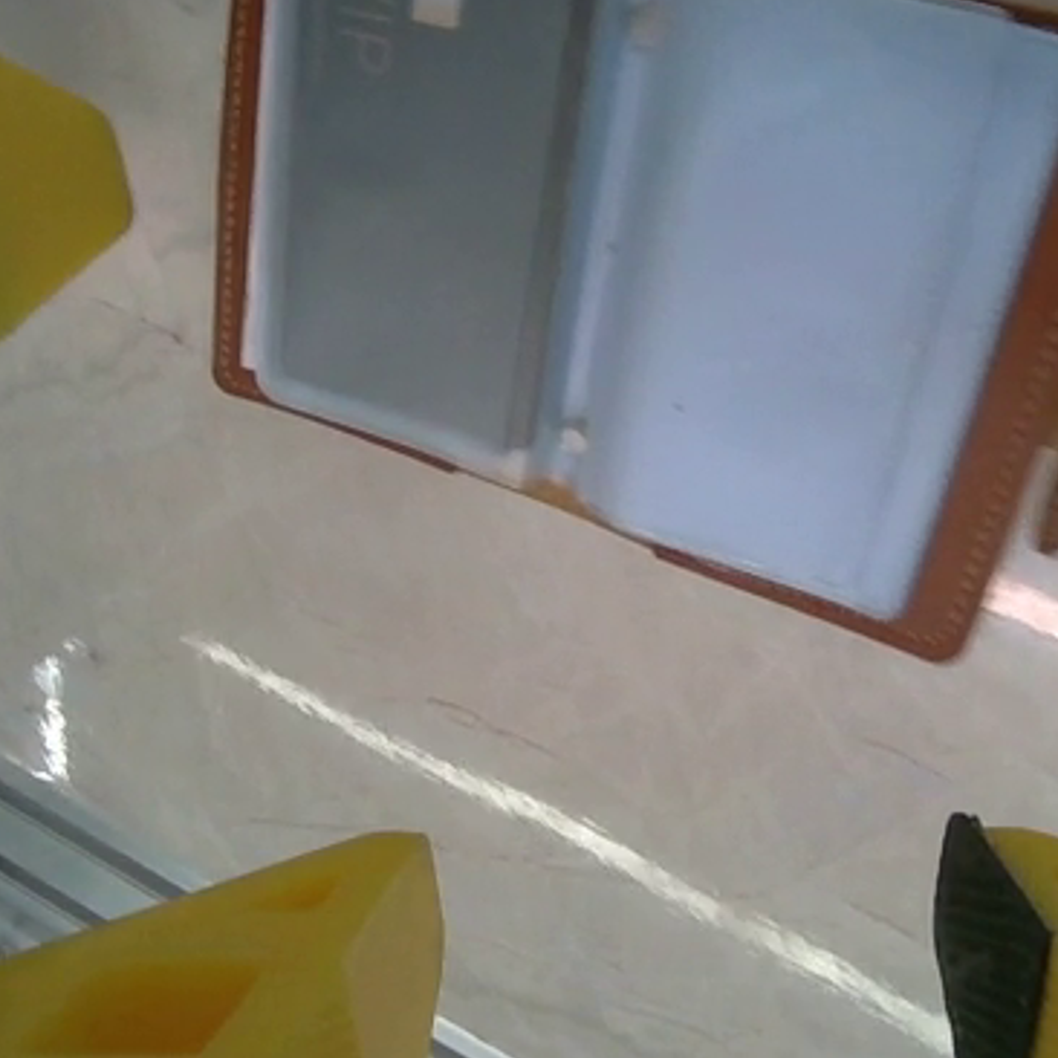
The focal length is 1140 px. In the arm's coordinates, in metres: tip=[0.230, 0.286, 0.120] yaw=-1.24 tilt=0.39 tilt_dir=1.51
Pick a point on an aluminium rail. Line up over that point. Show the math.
Aluminium rail: pixel (30, 874)
Going straight down, the gripper lands at: (910, 492)
Offset right in the image ≈ -0.258 m
Offset up in the image ≈ -0.156 m
Image right, in the arm's axes = (cos(yaw), sin(yaw)) = (cos(-1.24), sin(-1.24)) = (0.325, -0.946)
Image up, in the arm's axes = (-sin(yaw), cos(yaw)) = (0.946, 0.325)
Move = offset right × image right + offset up × image up = -0.258 × (0.325, -0.946) + (-0.156) × (0.946, 0.325) = (-0.231, 0.193) m
Goal = tip + move = (0.230, 0.286) + (-0.231, 0.193) = (-0.001, 0.479) m
Length of the move = √((-0.231)² + 0.193²) = 0.301 m
Lined up before the move (within 0.02 m)? 0.301 ≥ 0.02, so no
